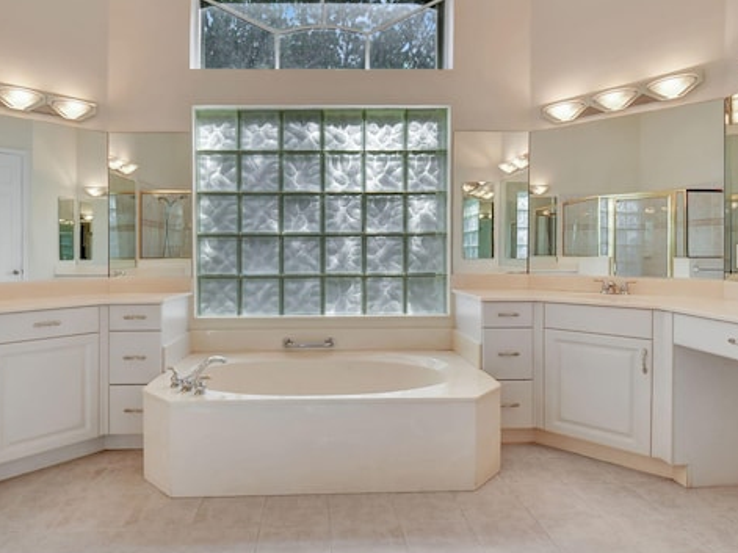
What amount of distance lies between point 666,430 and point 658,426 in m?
0.03

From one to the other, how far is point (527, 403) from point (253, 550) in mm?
1694

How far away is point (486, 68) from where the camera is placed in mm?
3342

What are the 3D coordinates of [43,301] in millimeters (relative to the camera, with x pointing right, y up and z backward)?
(-1639, -125, -2530)

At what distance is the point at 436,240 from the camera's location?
11.1 ft

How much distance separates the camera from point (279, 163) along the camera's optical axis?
3.23 m

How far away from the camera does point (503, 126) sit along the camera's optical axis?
3355 mm

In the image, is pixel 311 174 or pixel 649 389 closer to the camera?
pixel 649 389

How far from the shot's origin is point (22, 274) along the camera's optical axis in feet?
9.25

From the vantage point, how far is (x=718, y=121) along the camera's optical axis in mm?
2806

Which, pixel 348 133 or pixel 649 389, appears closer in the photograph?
pixel 649 389

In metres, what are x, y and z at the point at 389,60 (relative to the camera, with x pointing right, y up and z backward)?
(0.13, 1.41, -3.42)

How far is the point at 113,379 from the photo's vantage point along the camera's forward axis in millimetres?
2655

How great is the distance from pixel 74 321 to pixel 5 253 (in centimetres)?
68

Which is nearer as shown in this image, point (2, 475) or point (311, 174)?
point (2, 475)

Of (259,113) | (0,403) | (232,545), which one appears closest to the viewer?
(232,545)

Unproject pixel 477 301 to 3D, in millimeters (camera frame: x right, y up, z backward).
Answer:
(590, -138, -2936)

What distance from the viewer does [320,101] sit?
10.6ft

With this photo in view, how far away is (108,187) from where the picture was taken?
3.06m

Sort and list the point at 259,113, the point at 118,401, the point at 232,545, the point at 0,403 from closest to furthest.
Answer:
the point at 232,545 → the point at 0,403 → the point at 118,401 → the point at 259,113

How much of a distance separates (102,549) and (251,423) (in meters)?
0.69

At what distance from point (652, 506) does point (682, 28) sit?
96.1 inches

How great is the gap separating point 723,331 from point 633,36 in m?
1.84
